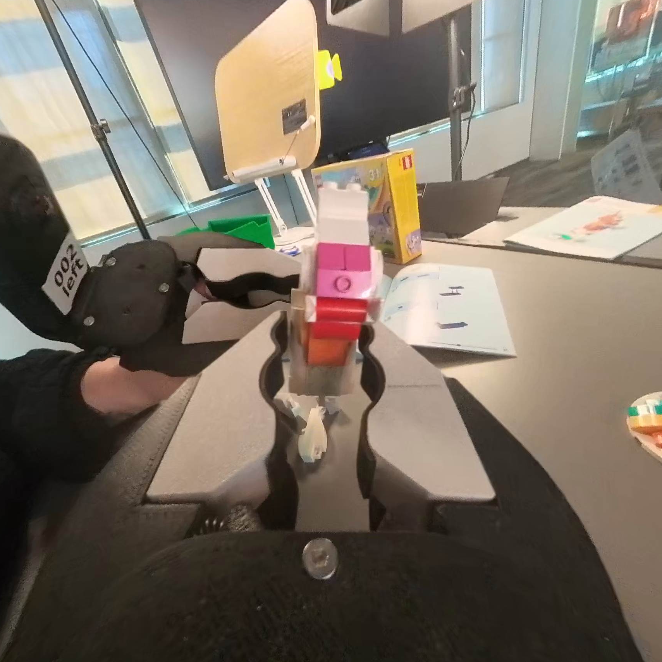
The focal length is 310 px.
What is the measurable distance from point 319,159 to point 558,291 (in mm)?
1718

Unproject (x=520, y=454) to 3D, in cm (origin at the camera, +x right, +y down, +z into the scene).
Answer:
(4.3, 2.8, 7.1)

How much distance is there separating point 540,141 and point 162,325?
5761 mm

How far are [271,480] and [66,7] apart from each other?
3.336 metres

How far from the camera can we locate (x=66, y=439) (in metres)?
0.235

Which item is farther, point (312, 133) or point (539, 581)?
point (312, 133)

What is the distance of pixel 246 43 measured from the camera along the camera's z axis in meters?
0.611

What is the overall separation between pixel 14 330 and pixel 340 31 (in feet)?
9.433

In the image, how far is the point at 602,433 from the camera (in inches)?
7.05

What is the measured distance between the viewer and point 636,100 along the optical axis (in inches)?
169.37

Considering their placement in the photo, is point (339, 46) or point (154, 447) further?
point (339, 46)

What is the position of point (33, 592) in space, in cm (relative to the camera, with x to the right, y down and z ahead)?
(-4.8, 4.2, 4.8)

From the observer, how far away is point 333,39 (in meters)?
1.492

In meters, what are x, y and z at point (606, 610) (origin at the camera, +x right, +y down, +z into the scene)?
(0.042, 0.043, 0.047)

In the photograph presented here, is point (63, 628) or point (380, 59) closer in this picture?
point (63, 628)

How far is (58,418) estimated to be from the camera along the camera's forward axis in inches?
9.19

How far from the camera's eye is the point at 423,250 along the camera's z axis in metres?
0.490

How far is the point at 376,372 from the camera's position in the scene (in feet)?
0.323

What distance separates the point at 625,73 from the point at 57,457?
6.528 metres

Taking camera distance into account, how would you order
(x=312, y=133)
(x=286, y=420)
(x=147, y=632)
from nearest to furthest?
(x=147, y=632) → (x=286, y=420) → (x=312, y=133)

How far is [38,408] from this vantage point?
234 millimetres

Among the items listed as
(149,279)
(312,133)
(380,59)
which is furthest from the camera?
(380,59)

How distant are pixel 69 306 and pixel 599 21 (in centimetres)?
646.8
